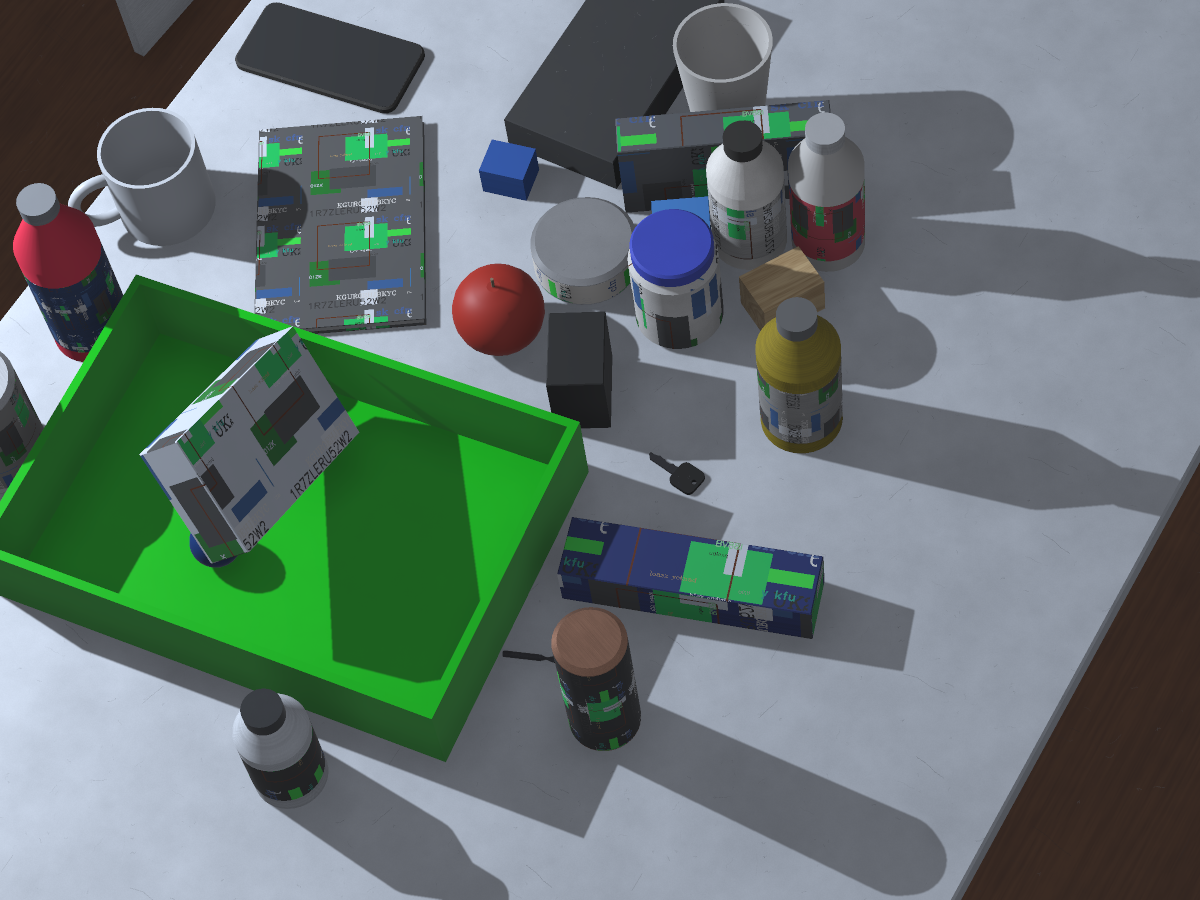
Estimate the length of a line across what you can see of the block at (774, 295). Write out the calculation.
Physical span ≈ 6.2 cm
Endpoints: (746, 309), (818, 274)
Span in the image = √((818 − 746)² + (309 − 274)²) = 80 px
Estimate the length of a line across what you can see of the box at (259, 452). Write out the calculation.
Physical span ≈ 10.5 cm
Endpoints: (202, 394), (300, 494)
Span in the image = √((300 − 202)² + (494 − 394)²) = 140 px
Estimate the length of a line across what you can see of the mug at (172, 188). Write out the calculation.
Physical span ≈ 10.5 cm
Endpoints: (97, 149), (213, 210)
Span in the image = √((213 − 97)² + (210 − 149)²) = 131 px
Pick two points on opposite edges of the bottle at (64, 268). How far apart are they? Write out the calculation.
Physical span ≈ 6.2 cm
Endpoints: (29, 285), (104, 251)
Span in the image = √((104 − 29)² + (285 − 251)²) = 82 px
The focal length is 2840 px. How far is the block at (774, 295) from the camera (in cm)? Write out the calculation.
Depth = focal length × physical span ÷ span in the image = 2840 × 6.2 ÷ 80 = 220.1 cm
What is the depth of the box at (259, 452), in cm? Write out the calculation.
Depth = focal length × physical span ÷ span in the image = 2840 × 10.5 ÷ 140 = 213.0 cm
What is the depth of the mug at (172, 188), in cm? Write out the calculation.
Depth = focal length × physical span ÷ span in the image = 2840 × 10.5 ÷ 131 = 227.6 cm
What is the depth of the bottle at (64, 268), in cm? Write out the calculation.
Depth = focal length × physical span ÷ span in the image = 2840 × 6.2 ÷ 82 = 214.7 cm
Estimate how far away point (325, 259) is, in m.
2.287
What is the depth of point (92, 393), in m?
2.194
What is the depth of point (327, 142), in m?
2.346
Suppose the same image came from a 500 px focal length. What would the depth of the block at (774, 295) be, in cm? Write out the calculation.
Depth = focal length × physical span ÷ span in the image = 500 × 6.2 ÷ 80 = 38.8 cm
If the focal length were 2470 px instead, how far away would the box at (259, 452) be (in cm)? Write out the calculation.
Depth = focal length × physical span ÷ span in the image = 2470 × 10.5 ÷ 140 = 185.2 cm
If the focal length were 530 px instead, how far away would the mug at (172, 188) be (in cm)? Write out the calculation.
Depth = focal length × physical span ÷ span in the image = 530 × 10.5 ÷ 131 = 42.5 cm
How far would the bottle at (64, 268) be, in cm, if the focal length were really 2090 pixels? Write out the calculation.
Depth = focal length × physical span ÷ span in the image = 2090 × 6.2 ÷ 82 = 158.0 cm
